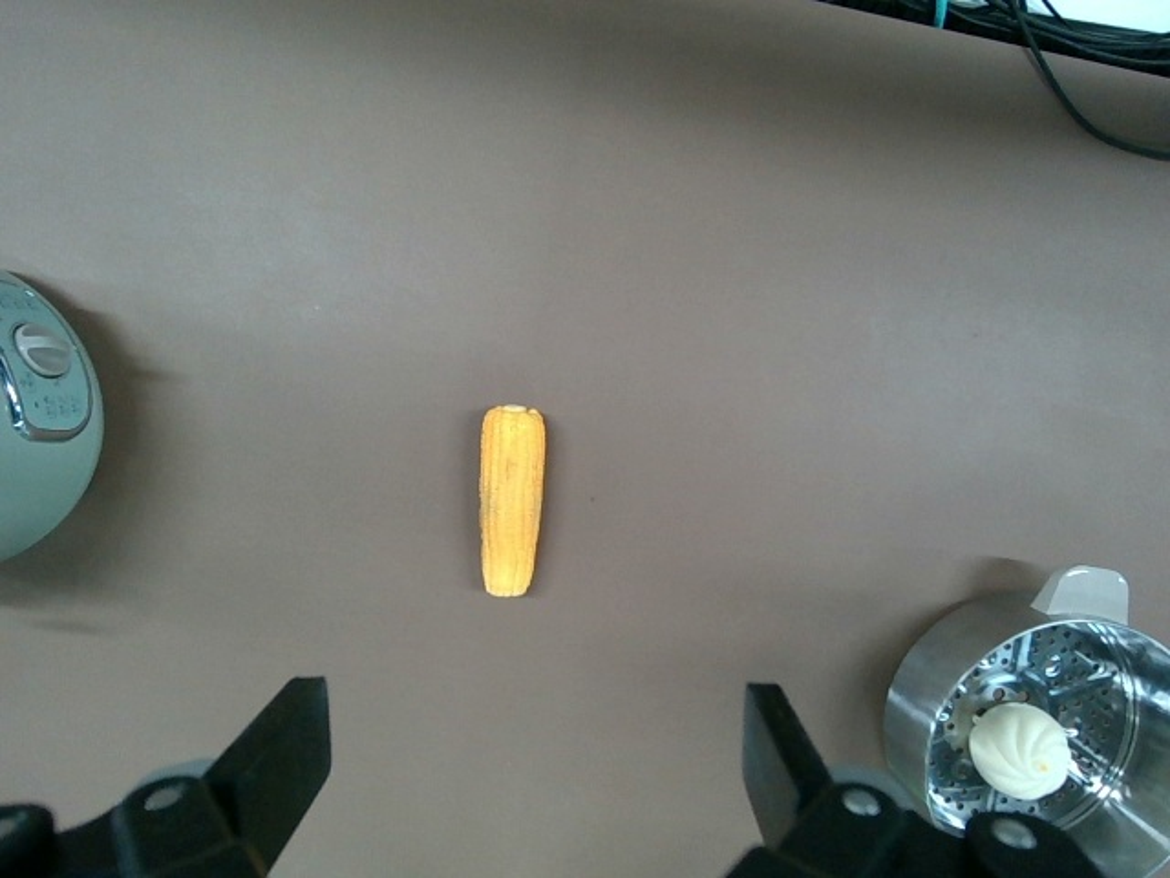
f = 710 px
What's the corn near (509, 439)'s width? Measure in cm. 4.8
Estimate the actual length of the corn near (509, 439). Measure in cm. 15.5
distance camera the corn near (509, 439)
Measure in cm. 55.4
